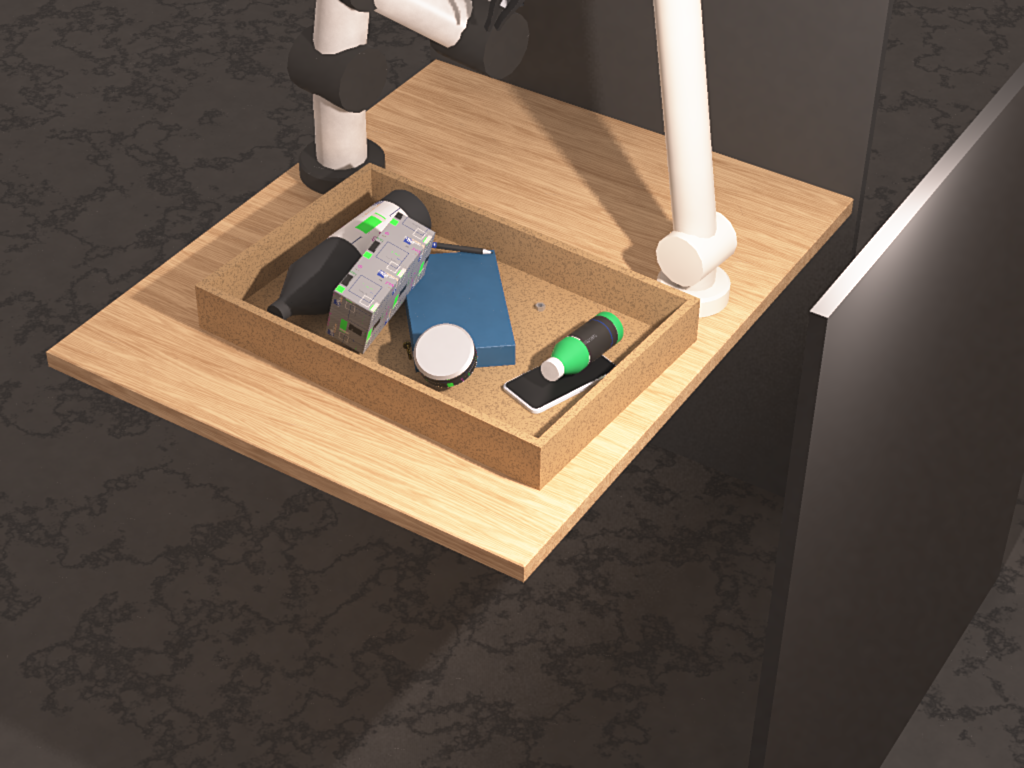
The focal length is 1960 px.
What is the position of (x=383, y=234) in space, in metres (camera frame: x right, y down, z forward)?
(-0.182, -0.212, 2.777)

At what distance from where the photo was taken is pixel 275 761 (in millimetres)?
3074

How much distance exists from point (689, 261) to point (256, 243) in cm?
63.4

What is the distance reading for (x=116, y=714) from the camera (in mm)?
3145

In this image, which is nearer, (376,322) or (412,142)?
(376,322)

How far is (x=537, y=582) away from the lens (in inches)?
133.42

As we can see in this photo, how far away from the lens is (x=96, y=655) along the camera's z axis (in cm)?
324.4

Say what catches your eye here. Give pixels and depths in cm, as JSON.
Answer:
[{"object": "bottle", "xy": [583, 346], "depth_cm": 271.9}, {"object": "pen", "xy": [460, 248], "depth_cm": 291.7}]

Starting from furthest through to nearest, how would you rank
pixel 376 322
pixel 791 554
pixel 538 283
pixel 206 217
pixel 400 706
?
pixel 206 217, pixel 400 706, pixel 538 283, pixel 376 322, pixel 791 554

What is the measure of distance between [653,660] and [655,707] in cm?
10.3

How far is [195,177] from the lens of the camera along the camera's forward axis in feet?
14.308

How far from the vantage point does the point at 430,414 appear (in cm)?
262.9

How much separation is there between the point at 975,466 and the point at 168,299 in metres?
1.217

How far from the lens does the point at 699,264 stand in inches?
110.46

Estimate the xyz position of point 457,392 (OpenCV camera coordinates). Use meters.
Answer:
(-0.076, 0.012, 2.729)

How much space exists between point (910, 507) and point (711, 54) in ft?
2.906

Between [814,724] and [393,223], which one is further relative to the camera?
[393,223]

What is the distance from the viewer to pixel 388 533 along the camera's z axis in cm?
347.9
